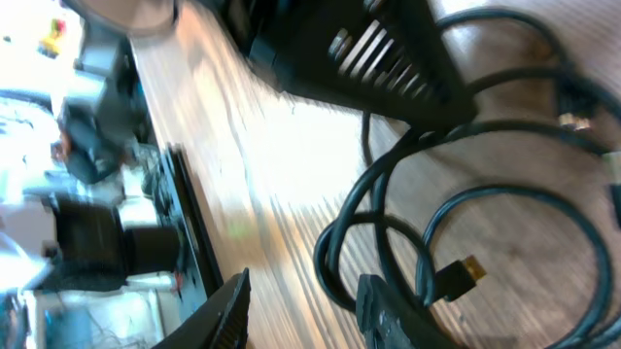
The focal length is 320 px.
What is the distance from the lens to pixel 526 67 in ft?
0.579

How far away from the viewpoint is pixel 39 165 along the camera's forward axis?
2190 millimetres

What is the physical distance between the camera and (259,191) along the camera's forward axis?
1.076 ft

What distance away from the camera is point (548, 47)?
0.561 feet

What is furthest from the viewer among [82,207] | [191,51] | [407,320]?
[191,51]

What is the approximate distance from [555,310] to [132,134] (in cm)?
266.8

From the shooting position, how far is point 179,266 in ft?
1.190

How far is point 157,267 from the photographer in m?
0.343

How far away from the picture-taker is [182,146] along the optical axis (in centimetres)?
45.5

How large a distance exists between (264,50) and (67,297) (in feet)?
1.007

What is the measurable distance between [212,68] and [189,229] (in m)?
0.209

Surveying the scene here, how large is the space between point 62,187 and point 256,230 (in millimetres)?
2712

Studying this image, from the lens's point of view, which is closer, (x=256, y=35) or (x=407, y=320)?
(x=407, y=320)

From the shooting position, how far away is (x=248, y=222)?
1.107 feet

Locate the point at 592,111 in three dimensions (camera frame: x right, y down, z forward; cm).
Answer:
(14.1, -3.2, 15.7)

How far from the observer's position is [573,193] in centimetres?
16.0

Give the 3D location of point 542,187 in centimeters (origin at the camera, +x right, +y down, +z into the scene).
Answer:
(12.4, 0.7, 16.8)

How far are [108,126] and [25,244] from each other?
7.135 ft

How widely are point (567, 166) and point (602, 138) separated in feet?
0.062

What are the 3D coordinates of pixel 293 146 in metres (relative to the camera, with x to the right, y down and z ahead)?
(-0.017, -0.027, 0.300)

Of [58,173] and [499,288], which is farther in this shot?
[58,173]

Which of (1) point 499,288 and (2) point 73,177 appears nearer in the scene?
(1) point 499,288

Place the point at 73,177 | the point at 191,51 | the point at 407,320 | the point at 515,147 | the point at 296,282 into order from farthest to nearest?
the point at 73,177 > the point at 191,51 > the point at 296,282 > the point at 515,147 > the point at 407,320
